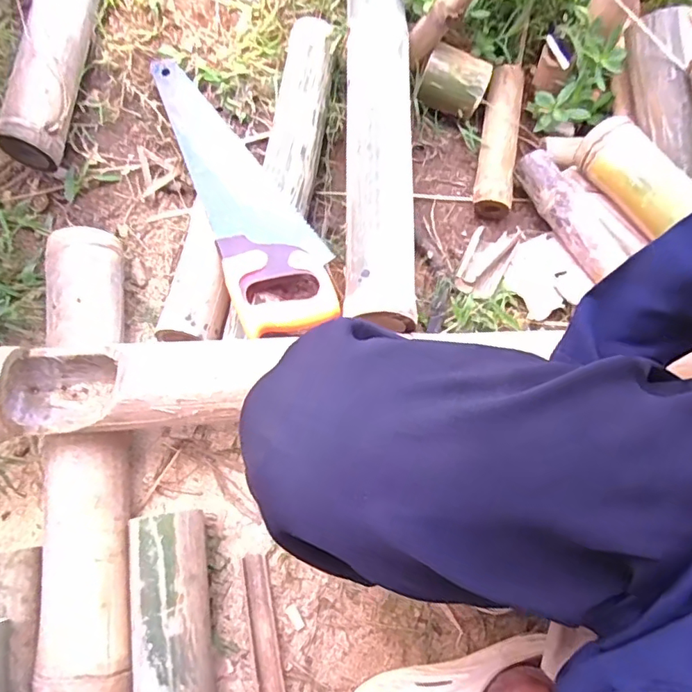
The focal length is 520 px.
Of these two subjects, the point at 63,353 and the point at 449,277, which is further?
the point at 449,277

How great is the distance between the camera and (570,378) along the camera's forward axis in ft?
0.956

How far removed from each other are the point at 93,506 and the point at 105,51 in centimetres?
66.1

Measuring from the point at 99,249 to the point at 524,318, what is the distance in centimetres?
55.6

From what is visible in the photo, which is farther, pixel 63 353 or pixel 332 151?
pixel 332 151

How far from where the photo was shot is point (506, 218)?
761 millimetres

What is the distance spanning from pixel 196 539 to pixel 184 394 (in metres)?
0.157

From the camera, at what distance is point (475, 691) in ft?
1.700

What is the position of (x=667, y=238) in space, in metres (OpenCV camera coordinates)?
(0.236, -0.079, 0.384)

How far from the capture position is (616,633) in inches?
12.72

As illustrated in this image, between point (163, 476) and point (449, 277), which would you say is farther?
point (449, 277)

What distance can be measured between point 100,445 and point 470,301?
481 mm

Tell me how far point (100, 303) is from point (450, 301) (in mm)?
436

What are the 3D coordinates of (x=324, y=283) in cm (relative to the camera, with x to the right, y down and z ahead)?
(-2.6, -7.3, 61.1)

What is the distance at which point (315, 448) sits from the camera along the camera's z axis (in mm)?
254

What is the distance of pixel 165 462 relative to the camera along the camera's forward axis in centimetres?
63.6

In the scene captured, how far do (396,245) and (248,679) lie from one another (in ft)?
1.642

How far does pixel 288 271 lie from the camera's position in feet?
2.037

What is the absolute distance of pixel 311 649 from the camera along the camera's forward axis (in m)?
0.583

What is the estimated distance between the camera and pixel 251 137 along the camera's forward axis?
793 millimetres

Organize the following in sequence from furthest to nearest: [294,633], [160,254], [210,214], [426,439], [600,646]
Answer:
[160,254], [210,214], [294,633], [600,646], [426,439]

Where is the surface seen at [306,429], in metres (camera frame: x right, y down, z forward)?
(-0.019, 0.040, 0.255)

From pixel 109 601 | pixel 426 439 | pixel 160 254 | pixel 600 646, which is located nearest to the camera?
pixel 426 439
